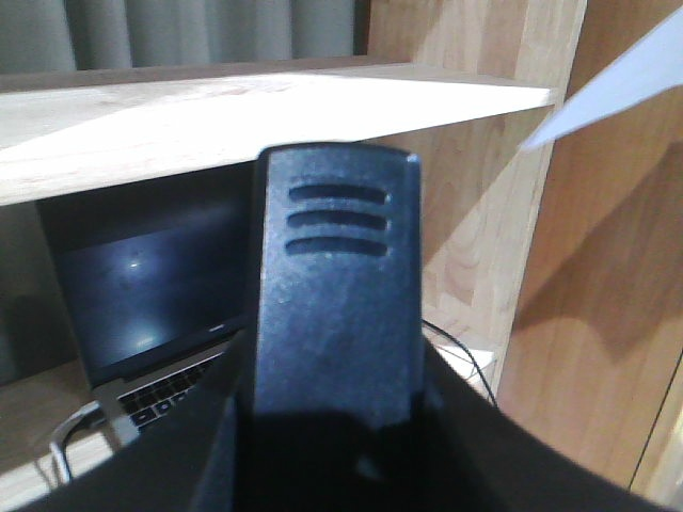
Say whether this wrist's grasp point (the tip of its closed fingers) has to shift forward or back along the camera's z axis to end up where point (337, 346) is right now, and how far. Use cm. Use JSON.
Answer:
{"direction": "back", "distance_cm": 3.7}

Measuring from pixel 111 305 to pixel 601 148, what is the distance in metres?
0.596

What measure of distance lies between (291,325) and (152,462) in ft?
0.090

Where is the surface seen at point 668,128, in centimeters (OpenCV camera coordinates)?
(37.2, -11.4, 58.2)

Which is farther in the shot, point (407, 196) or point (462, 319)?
point (462, 319)

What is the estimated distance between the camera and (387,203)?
8.8 cm

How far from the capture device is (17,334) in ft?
2.017

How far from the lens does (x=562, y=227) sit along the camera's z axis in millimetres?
706

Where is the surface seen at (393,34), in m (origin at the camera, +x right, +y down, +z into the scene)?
(0.084, -0.263, 0.702)

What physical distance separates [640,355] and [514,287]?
0.180 m

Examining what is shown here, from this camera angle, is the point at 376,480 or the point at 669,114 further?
the point at 669,114

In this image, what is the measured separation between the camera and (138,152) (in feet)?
0.941

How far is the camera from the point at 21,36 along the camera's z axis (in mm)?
548

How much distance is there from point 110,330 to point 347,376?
548 mm

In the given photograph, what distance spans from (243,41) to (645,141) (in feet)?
1.716

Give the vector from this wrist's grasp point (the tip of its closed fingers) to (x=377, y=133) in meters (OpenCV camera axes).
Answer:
(0.034, -0.102, 0.263)

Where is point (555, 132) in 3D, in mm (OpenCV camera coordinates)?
(120, -53, 282)

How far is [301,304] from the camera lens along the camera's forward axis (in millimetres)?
84

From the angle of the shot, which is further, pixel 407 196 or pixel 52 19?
pixel 52 19

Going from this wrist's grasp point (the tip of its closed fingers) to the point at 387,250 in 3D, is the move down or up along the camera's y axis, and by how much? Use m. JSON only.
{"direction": "up", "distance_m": 0.027}

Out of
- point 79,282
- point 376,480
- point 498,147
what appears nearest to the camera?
point 376,480

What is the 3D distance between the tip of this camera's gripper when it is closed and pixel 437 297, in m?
0.663

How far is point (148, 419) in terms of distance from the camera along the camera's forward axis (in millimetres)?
528

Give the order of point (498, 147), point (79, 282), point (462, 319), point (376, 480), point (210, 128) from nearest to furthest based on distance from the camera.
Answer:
1. point (376, 480)
2. point (210, 128)
3. point (79, 282)
4. point (498, 147)
5. point (462, 319)

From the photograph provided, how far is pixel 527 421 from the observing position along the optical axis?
0.801 m

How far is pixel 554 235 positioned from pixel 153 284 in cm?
52.0

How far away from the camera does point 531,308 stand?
759 mm
